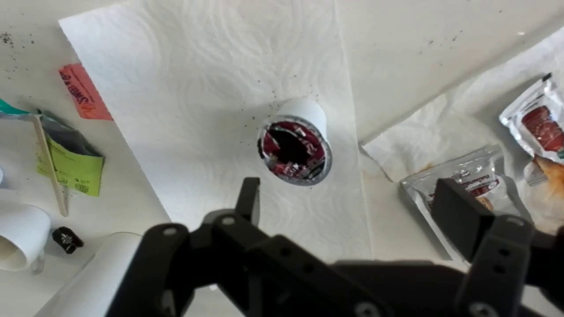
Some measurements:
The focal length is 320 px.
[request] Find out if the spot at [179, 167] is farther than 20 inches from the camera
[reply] no
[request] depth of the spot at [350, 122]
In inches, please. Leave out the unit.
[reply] 9.2
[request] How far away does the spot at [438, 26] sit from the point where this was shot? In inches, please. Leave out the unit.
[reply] 7.6
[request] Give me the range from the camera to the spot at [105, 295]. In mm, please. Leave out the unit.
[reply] 293
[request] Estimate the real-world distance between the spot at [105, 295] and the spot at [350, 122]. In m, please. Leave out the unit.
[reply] 0.265
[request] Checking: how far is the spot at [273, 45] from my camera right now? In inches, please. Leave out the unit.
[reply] 8.4
